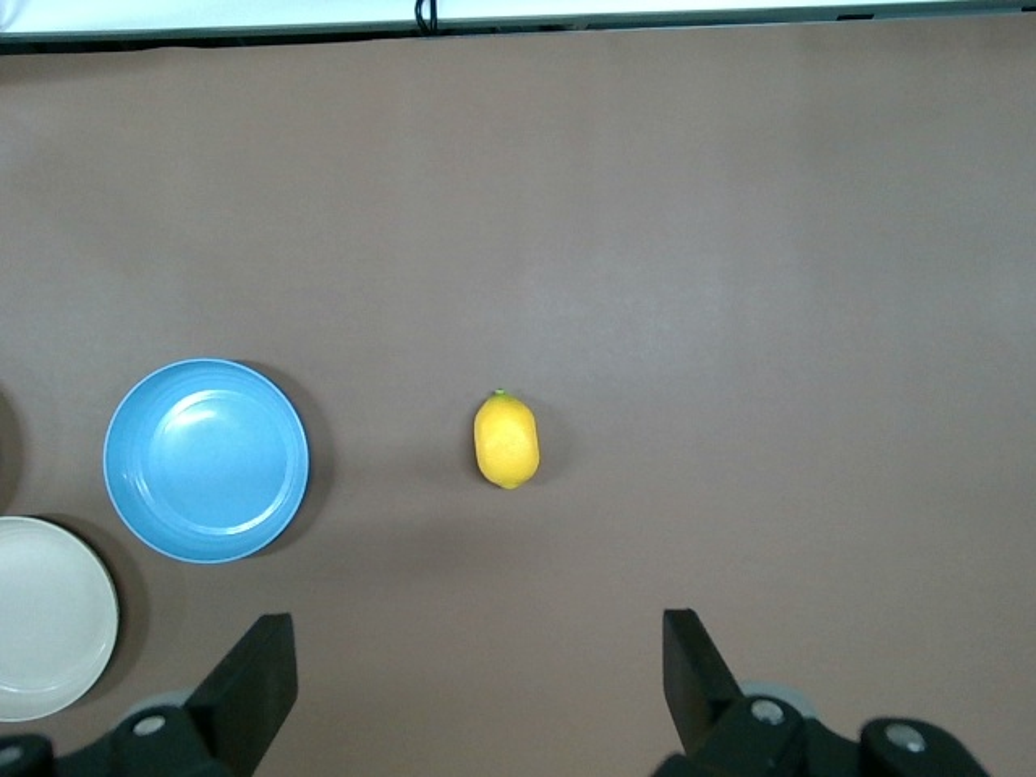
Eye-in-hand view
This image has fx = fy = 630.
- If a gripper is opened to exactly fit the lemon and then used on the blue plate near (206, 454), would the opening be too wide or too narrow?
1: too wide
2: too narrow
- 2
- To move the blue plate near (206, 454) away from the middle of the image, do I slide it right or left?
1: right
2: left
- 2
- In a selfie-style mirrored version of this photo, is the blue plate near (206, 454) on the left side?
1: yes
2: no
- 2
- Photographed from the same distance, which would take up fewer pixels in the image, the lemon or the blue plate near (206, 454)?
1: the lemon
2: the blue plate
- 1
